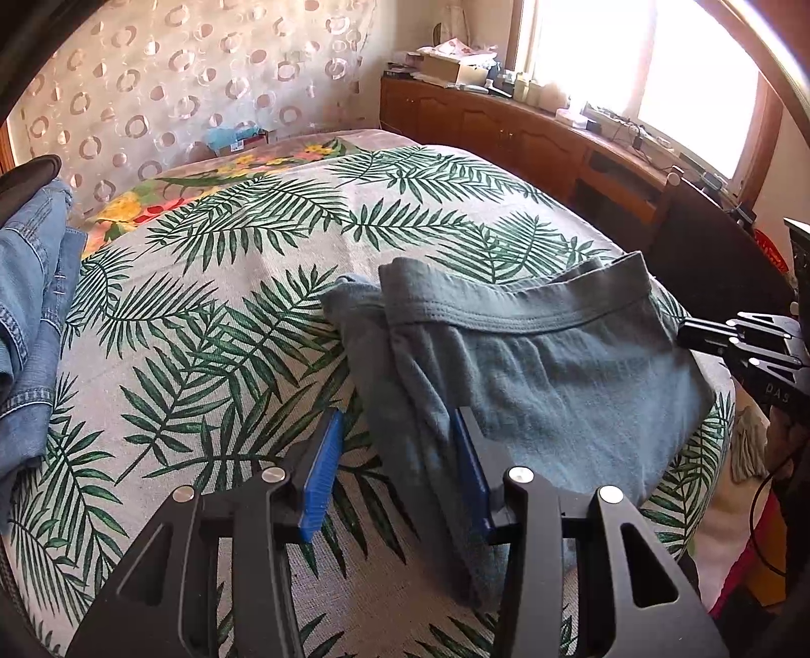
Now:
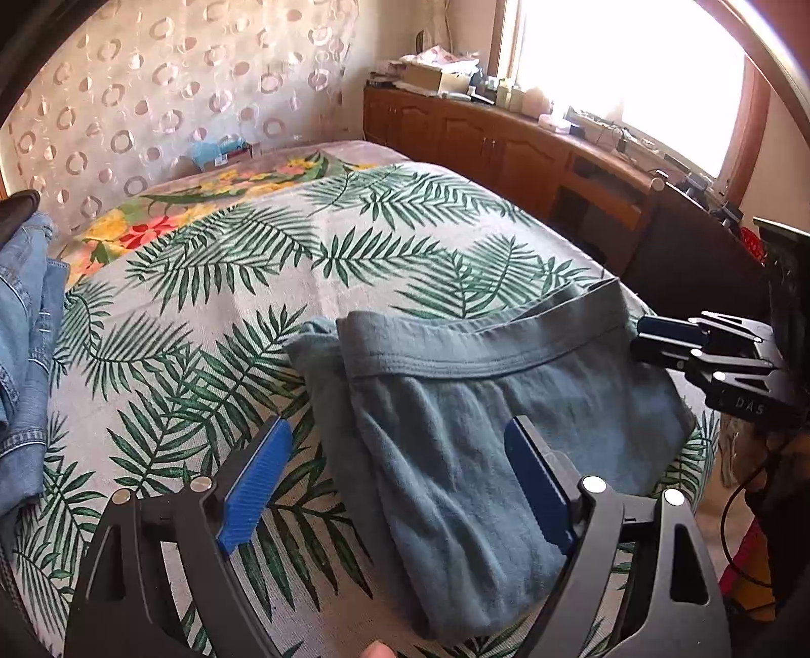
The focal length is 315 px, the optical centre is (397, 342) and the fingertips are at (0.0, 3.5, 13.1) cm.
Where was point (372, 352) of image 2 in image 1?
[417, 298]
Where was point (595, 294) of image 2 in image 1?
[619, 266]
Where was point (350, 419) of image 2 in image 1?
[390, 366]
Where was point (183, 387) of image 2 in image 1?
[205, 342]
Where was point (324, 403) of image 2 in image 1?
[362, 350]
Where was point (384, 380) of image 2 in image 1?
[428, 327]
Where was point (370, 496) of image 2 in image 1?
[411, 447]
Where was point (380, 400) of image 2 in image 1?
[424, 347]
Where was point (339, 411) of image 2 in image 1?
[379, 357]
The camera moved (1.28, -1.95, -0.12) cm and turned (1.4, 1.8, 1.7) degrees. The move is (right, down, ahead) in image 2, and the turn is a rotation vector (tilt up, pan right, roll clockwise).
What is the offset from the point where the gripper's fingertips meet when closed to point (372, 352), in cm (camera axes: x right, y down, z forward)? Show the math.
Same point in image 1: (417, 298)
Lens distortion: small
With the camera's turn undone = (417, 298) rotated by (-1.4, -1.8, -1.7) degrees = (406, 305)
Shift in y = 305 - 352 = -47 px
Pixels from centre = 305 - 342 = -37 px
Depth = (focal length * move down - pixels from centre * move ahead) / shift = (315 * (-1.95) - (-37) * (-0.12)) / (-47) = (-614.25 - 4.44) / (-47) = -618.69 / (-47) = 13.2 cm
Right of the camera = (x - centre x) * depth / focal length = (372 - 397) * 13.2 / 315 = -1.0 cm
Down from the camera = (y - centre y) * depth / focal length = (352 - 342) * 13.2 / 315 = 0.4 cm
Offset = (right, down, depth) - fingertips = (-1.0, 0.4, 13.2) - (0.0, 3.5, 13.1) = (-1.0, -3.1, 0.1) cm
Between the fingers? no
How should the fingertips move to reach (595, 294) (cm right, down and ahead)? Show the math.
Same point in image 1: (619, 266)
Lens distortion: too large to triangulate
Depth by eye ≈ 17.5 cm
Right of the camera ≈ 13.0 cm
Down from the camera ≈ -3.1 cm
Offset = (right, down, depth) - fingertips = (13.0, -3.1, 17.5) - (0.0, 3.5, 13.1) = (13.0, -6.6, 4.4) cm
Between the fingers? no
